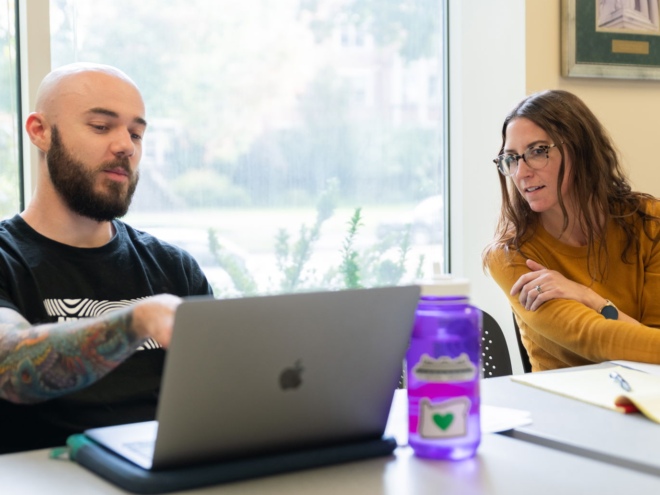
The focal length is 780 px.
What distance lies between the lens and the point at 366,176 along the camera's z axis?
2.77 meters

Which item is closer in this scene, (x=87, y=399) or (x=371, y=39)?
(x=87, y=399)

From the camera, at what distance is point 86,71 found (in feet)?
5.23

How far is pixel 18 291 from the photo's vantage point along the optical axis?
140cm

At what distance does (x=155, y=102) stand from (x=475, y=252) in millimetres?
1216

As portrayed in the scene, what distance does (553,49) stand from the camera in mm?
2551

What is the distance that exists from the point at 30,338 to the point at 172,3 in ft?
5.22

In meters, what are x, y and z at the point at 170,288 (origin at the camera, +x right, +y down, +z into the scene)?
(-0.34, 0.09, 1.65)

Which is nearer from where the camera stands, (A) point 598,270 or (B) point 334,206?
(A) point 598,270

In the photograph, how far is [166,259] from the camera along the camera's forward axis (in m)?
1.70

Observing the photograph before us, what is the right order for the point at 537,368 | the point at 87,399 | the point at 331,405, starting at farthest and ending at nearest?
the point at 537,368 > the point at 87,399 > the point at 331,405

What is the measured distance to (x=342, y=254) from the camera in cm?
276

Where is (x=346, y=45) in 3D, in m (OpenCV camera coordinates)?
(0.06, -0.69, 2.69)

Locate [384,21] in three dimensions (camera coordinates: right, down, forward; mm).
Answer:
(194, -797, 2755)

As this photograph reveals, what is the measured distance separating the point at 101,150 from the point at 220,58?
0.98 m

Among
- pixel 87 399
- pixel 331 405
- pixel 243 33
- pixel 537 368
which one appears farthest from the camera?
pixel 243 33

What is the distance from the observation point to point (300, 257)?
2683 millimetres

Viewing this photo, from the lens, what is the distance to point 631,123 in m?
2.70

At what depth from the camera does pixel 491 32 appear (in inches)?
105

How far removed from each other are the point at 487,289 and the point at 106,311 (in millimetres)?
1569

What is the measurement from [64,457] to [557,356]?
1227 millimetres

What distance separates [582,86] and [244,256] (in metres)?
1.26

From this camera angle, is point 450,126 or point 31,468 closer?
point 31,468
